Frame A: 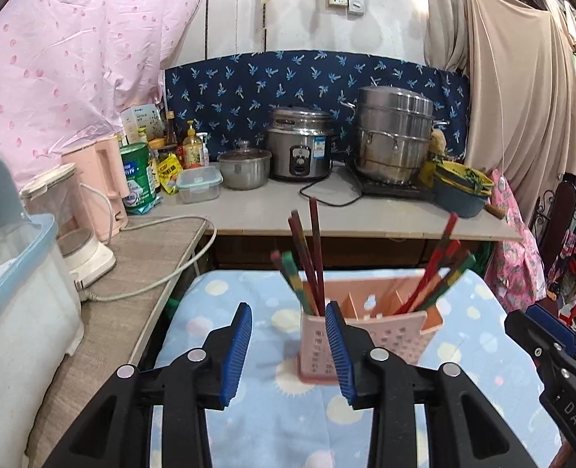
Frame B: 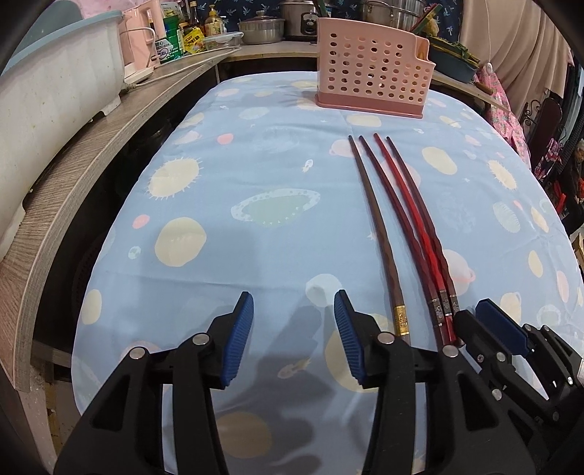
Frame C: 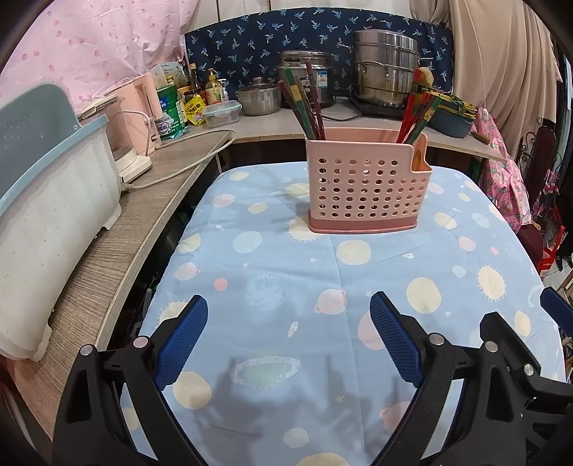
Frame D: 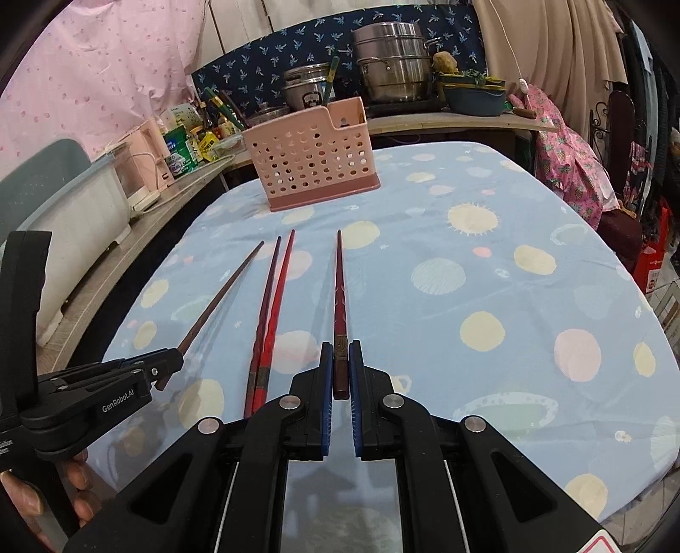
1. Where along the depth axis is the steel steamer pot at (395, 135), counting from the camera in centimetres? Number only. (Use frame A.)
67.0
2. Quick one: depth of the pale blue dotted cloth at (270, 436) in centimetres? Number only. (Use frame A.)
23.0
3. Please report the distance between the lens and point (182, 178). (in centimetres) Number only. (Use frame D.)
69.8
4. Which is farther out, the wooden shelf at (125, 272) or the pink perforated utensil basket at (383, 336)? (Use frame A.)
wooden shelf
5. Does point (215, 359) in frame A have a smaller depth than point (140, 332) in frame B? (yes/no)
yes
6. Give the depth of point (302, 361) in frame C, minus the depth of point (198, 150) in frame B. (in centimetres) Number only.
-3.7
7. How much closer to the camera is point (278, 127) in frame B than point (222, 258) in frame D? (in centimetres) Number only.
8.5
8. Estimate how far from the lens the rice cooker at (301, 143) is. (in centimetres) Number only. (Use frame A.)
79.2
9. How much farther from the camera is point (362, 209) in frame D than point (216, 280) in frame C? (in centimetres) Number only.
5.6
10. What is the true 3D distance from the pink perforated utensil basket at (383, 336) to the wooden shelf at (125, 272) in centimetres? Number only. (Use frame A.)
45.2
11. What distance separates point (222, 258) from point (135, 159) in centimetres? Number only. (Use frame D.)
59.2
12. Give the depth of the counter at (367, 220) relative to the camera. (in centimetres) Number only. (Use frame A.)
64.9
